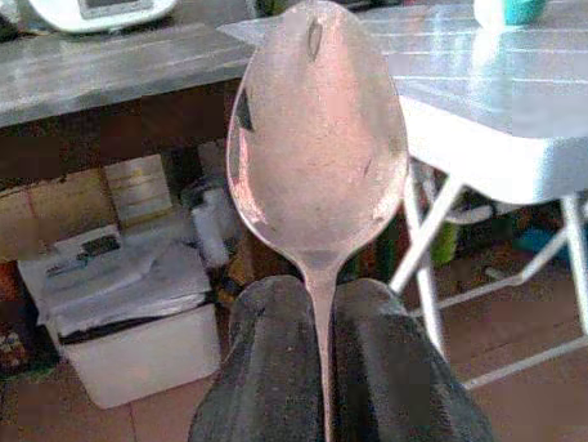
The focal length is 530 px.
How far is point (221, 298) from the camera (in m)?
1.177
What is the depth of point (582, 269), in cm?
87.3
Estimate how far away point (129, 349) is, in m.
1.038
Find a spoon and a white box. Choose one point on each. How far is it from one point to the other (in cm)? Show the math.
Spoon: at (318, 148), depth ~ 11.6 cm
White box: at (140, 361), depth ~ 106.5 cm
Offset across the image ~ 33.7 cm
Depth offset = 106.5 - 11.6 = 94.9 cm
Total distance = sqrt(offset across the image**2 + depth offset**2) = sqrt(33.7**2 + 94.9**2) = 100.7 cm
